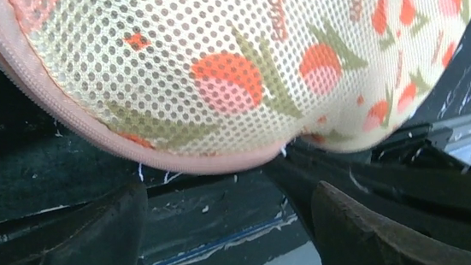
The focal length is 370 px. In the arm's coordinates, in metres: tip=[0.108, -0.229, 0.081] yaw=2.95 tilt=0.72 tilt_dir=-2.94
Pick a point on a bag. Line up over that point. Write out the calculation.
Bag: pixel (203, 47)
Going straight down, the gripper lands at: (147, 119)
Offset right in the picture ≈ -0.003 m
Offset up in the picture ≈ 0.057 m
Picture right, in the arm's axes = (cos(yaw), sin(yaw)) = (cos(2.95), sin(2.95)) = (-0.982, 0.190)
Picture up, in the arm's axes = (-sin(yaw), cos(yaw)) = (-0.190, -0.982)
Move = offset right × picture right + offset up × picture up = -0.003 × (-0.982, 0.190) + 0.057 × (-0.190, -0.982) = (-0.008, -0.057) m
Goal = tip + move = (0.108, -0.229) + (-0.008, -0.057) = (0.100, -0.286) m
Length of the move = √((-0.008)² + (-0.057)²) = 0.058 m
Lined up before moving (within 0.02 m)? 0.058 ≥ 0.02, so no
